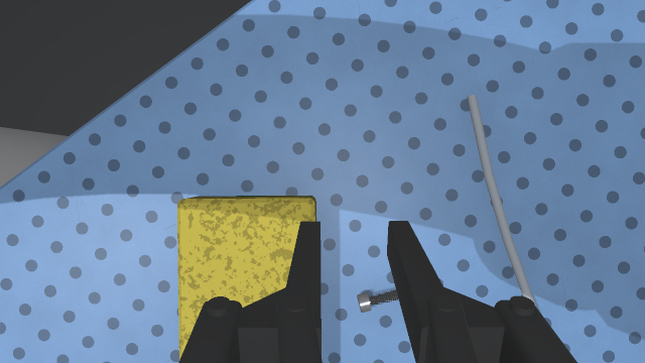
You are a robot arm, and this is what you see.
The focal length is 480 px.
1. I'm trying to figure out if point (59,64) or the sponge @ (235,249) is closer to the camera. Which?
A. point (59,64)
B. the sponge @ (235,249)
B
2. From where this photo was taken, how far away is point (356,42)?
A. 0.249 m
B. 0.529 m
A
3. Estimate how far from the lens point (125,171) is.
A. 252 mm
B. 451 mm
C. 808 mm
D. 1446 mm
A
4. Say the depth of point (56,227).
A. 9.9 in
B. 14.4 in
A
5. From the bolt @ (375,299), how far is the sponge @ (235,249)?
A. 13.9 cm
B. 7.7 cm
B
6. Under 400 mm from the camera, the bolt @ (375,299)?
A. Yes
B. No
A
